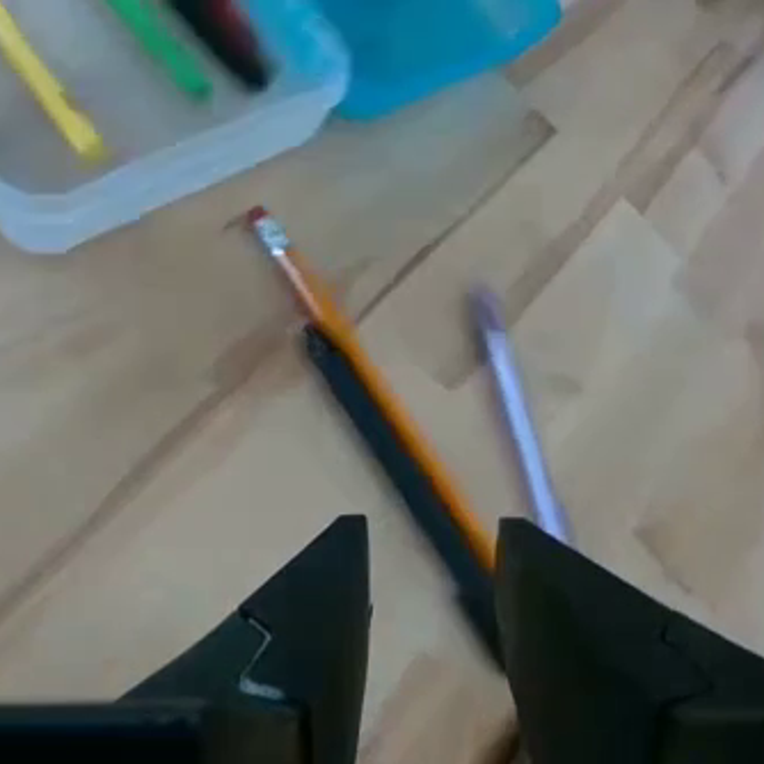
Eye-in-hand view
> If y counts upward from the bottom of the image, does min(y of the green marker located at 158,42, y of the purple pen located at 515,435) equal the y of the green marker located at 158,42?
no
> Which way, left or right in the camera view, would the orange pencil located at 392,410 need to slide to close the horizontal gap with the green marker located at 158,42?
left
> Ranked by vertical place in the image, with rank 1 nearest the top edge, which of the yellow pencil located at 40,67 or the orange pencil located at 392,410 has the lower-numbered rank?
the yellow pencil
> Which way would you flick the yellow pencil located at 40,67, right or left from the camera's view, to widen its gap to the purple pen located at 515,435?
left
> If I put my fingers on the right side of the green marker located at 158,42, from the camera's view, are they between the green marker located at 158,42 and the orange pencil located at 392,410?
yes
> If a printer prints this photo starting from its top edge, which of the yellow pencil located at 40,67 or the purple pen located at 515,435 gets printed first?
the yellow pencil
